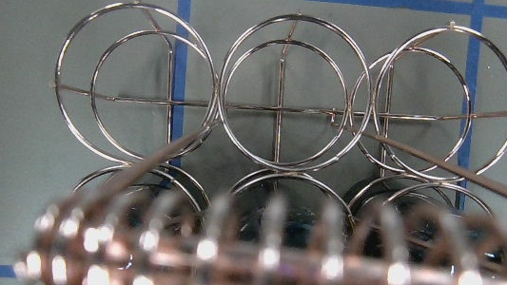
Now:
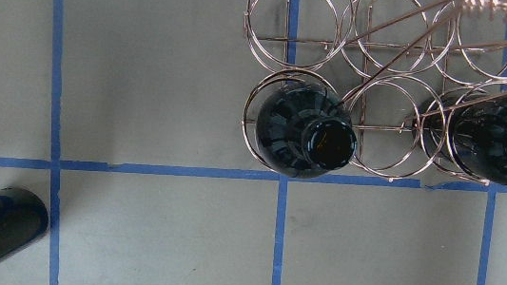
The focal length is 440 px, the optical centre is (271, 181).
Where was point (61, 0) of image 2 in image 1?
out of view
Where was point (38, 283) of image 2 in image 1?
out of view
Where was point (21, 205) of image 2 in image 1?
out of view
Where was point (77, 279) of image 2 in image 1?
out of view
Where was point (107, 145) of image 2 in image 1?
out of view
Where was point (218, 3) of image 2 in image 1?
[78, 54]
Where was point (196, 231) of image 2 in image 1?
out of view
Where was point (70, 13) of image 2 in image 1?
out of view
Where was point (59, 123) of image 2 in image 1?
out of view
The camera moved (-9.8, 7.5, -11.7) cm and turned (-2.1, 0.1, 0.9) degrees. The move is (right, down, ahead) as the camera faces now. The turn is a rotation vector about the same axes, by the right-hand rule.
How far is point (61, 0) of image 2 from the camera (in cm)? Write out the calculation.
Same point in image 1: out of view, so can't triangulate
Depth by eye ~ 44.7 cm
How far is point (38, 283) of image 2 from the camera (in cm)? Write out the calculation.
Same point in image 1: out of view, so can't triangulate
Depth by eye ~ 48.1 cm
